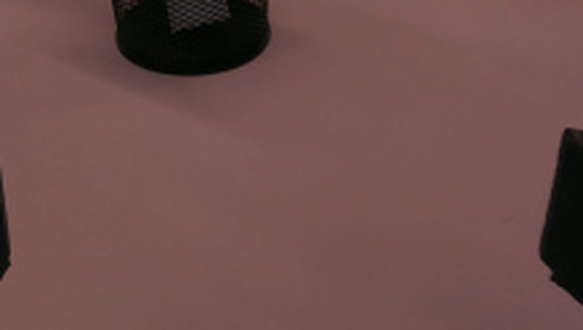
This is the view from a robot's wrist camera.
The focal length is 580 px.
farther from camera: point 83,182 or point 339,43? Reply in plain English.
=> Of point 83,182 and point 339,43, the one farther from the camera is point 339,43.
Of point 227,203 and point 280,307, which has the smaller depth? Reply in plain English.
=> Between point 280,307 and point 227,203, the nearer to the camera turns out to be point 280,307.
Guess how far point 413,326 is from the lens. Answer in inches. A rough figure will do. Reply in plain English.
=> The distance between the lens and point 413,326 is 7 inches.
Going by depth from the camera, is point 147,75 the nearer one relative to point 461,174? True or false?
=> False
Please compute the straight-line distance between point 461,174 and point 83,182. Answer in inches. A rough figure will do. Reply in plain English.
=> Straight-line distance, point 461,174 to point 83,182: 6 inches.
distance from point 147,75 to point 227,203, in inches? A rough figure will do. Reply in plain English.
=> Between point 147,75 and point 227,203, the distance is 4 inches.
